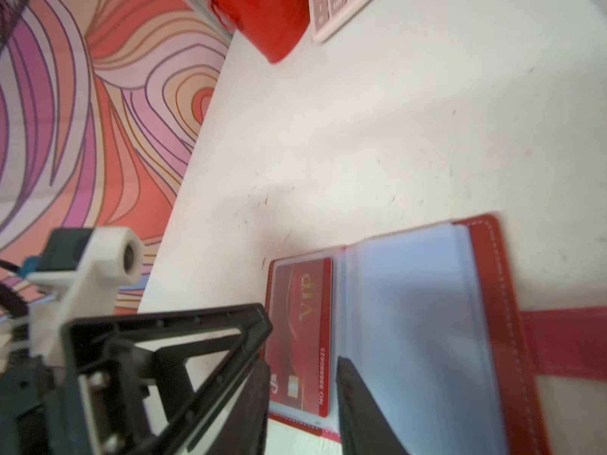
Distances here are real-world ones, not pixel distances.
line length point column 97, row 190 to point column 454, row 422 = 56.7 cm.
point column 33, row 436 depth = 9.2 cm.
depth of point column 576, row 395 = 9.1 cm.
depth reading for point column 97, row 190 = 44.8 cm.
